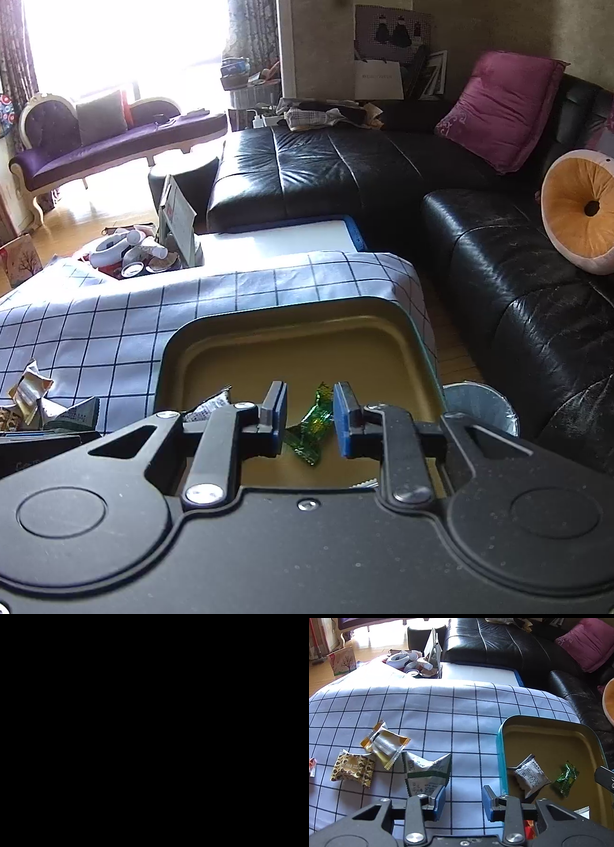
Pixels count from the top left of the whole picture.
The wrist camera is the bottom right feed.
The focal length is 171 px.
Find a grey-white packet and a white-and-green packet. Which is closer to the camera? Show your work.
Grey-white packet: at (529, 776), depth: about 21.2 cm
White-and-green packet: at (427, 773), depth: about 18.8 cm
Comparison: 18.8 < 21.2
Closer to the camera: white-and-green packet
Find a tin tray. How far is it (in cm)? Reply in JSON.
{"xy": [501, 757], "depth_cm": 22.0}
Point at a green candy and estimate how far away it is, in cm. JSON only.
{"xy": [565, 776], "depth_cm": 22.7}
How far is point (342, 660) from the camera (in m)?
0.528
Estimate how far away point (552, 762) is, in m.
0.252
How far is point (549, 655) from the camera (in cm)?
102.3
